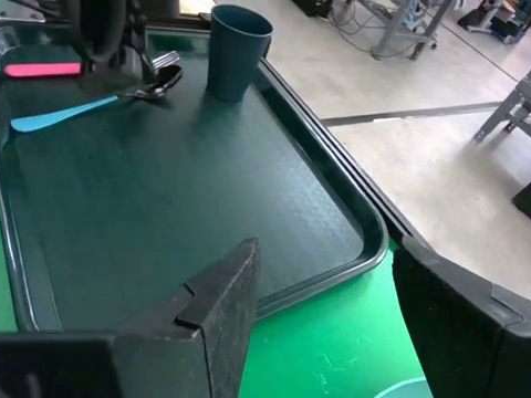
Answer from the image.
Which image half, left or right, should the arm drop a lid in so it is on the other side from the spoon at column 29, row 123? Right
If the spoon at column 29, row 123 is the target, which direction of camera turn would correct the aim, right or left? Left
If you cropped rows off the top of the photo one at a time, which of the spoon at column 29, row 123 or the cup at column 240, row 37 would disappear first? The cup
